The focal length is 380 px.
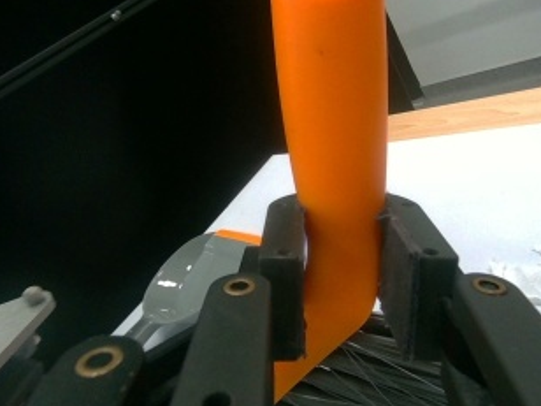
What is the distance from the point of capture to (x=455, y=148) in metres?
0.37

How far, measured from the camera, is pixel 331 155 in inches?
3.36

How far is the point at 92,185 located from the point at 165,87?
0.741 ft

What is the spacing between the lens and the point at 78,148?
0.66m

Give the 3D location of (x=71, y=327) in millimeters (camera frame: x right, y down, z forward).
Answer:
(-330, 208, 666)

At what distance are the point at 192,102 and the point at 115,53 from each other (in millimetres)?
155

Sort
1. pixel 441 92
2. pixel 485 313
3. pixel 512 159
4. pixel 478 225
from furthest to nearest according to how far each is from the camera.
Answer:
1. pixel 441 92
2. pixel 512 159
3. pixel 478 225
4. pixel 485 313

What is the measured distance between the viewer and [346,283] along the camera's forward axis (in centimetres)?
9.5

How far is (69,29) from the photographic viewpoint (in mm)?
654

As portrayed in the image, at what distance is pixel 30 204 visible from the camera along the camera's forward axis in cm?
63.1

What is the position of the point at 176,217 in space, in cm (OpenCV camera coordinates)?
(-17.9, 2.7, 75.9)

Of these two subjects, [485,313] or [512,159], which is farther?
[512,159]

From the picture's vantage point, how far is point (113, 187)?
2.281 ft

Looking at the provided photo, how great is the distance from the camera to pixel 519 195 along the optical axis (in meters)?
0.28

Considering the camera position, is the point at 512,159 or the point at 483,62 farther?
the point at 483,62

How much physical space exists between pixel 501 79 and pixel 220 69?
135.2 centimetres

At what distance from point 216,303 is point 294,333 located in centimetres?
2.0

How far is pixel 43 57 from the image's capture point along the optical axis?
63.4 centimetres

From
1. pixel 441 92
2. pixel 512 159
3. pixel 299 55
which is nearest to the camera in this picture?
pixel 299 55

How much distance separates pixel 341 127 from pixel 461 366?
5.3cm

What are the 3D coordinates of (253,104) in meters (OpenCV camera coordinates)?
(-0.035, -0.218, 0.856)

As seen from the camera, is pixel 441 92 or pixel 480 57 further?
pixel 441 92

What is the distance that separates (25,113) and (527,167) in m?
0.68
